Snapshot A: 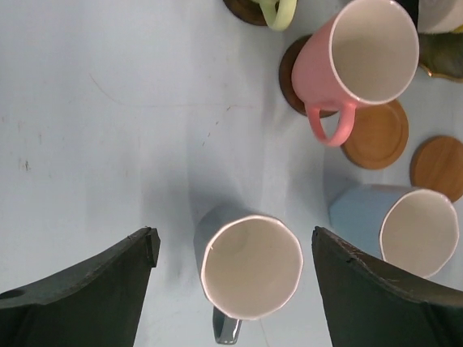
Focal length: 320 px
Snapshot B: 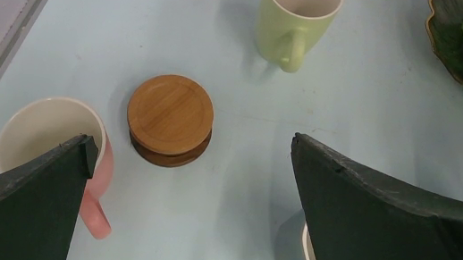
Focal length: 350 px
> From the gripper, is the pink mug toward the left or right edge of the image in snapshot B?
left
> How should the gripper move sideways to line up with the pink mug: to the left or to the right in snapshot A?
right
